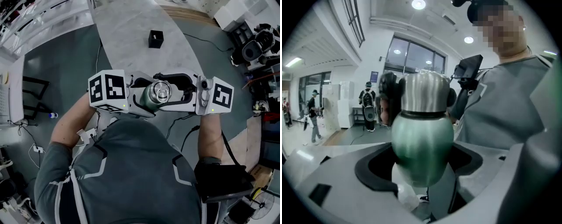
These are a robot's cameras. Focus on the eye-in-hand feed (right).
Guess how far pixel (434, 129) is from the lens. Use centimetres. 9.6 cm
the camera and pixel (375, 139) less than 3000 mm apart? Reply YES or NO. YES
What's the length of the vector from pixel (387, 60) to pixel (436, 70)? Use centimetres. 288.4 cm
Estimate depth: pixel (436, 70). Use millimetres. 3781 mm
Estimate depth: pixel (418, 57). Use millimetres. 3073 mm
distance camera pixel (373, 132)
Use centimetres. 190.1 cm
